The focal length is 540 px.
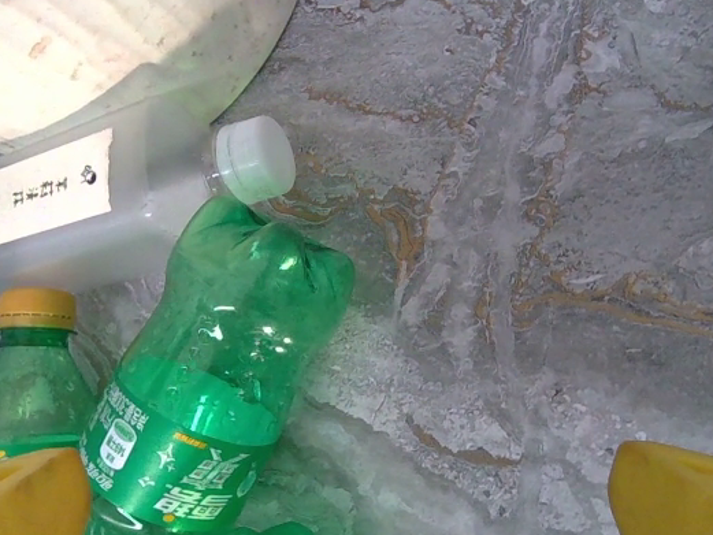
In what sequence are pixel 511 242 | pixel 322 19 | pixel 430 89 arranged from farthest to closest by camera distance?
pixel 322 19
pixel 430 89
pixel 511 242

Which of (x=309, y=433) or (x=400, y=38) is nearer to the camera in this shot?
(x=309, y=433)

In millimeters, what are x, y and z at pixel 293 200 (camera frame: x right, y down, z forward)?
(-27, -28, 226)

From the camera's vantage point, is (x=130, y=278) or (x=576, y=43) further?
(x=130, y=278)

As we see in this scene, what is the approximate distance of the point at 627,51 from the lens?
0.615 feet

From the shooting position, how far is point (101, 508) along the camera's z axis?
0.158m

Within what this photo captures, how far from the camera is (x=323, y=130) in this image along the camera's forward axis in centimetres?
22.8

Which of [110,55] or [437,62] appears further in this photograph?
[437,62]

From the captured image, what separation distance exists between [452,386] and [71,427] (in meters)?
0.147

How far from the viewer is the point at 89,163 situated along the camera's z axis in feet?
0.637

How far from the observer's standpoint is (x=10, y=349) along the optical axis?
0.212 m

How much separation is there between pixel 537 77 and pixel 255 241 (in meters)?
0.120

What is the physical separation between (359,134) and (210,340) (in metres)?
0.107

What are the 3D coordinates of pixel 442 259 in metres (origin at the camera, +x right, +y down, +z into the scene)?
(0.032, -0.003, 0.197)

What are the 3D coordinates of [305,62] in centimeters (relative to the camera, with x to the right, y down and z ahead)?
(-2.3, -9.2, 23.9)

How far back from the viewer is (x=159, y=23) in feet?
0.639

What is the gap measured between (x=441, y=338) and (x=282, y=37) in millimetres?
157

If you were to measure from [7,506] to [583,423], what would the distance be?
6.09 inches

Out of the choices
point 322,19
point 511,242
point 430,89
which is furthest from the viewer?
point 322,19

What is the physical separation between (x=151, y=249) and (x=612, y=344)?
0.548ft

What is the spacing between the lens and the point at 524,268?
0.185 meters

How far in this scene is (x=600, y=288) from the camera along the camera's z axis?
0.175 meters

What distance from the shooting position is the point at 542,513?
16.8 centimetres
